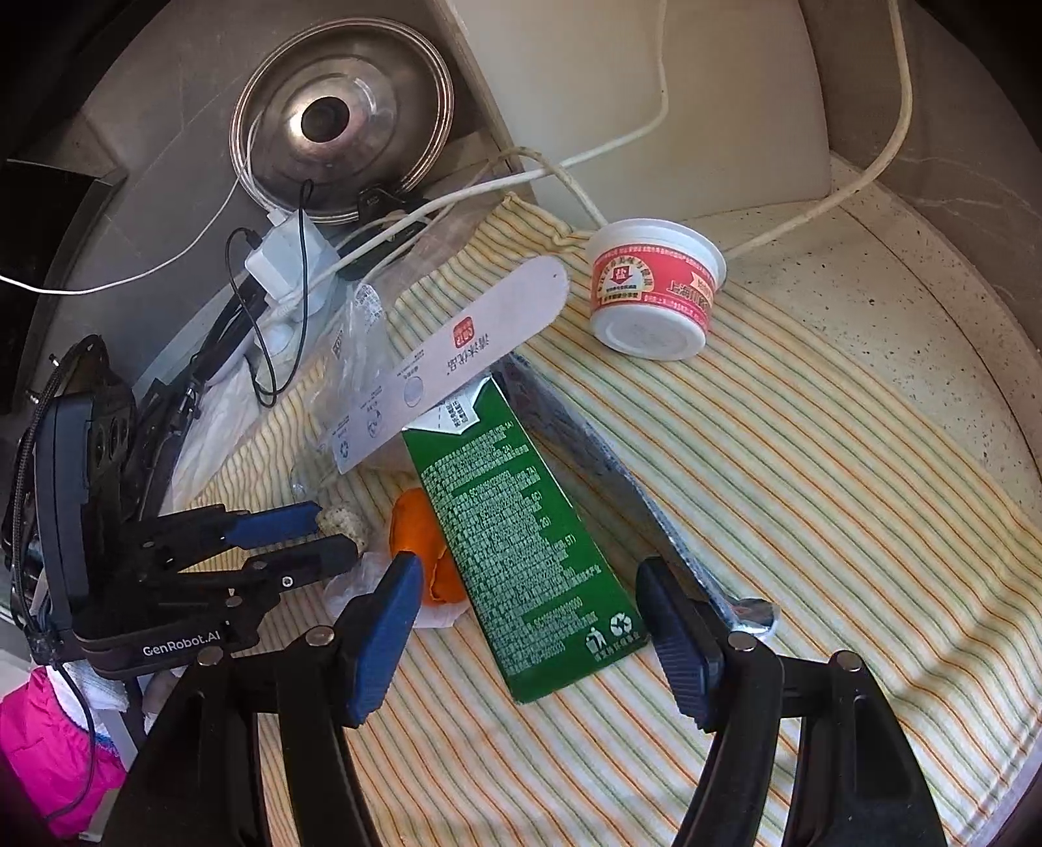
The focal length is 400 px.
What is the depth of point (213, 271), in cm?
46.4
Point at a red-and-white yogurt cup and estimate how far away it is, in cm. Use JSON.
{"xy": [651, 287], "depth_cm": 15.1}
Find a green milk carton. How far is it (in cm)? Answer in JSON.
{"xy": [521, 541], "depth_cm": 11.2}
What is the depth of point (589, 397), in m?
0.20
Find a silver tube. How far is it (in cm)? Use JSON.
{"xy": [654, 519], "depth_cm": 14.2}
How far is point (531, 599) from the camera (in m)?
0.10
